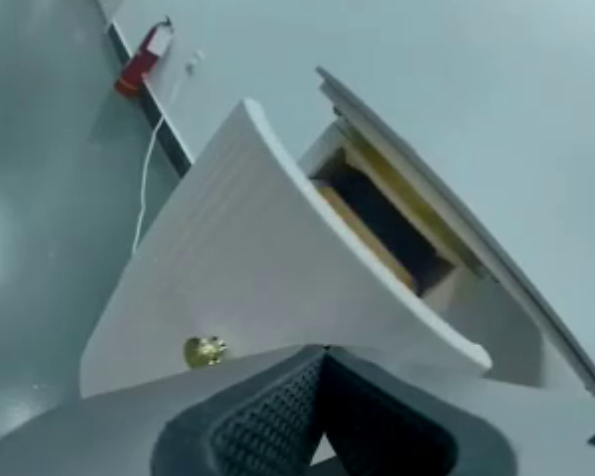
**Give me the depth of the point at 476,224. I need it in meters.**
0.27

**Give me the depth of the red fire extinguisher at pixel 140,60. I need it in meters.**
1.32

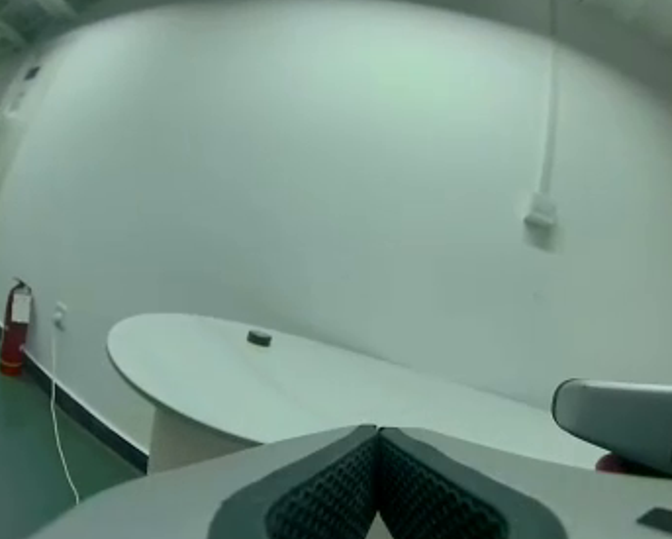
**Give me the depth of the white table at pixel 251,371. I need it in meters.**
0.42

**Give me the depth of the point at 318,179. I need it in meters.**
0.96

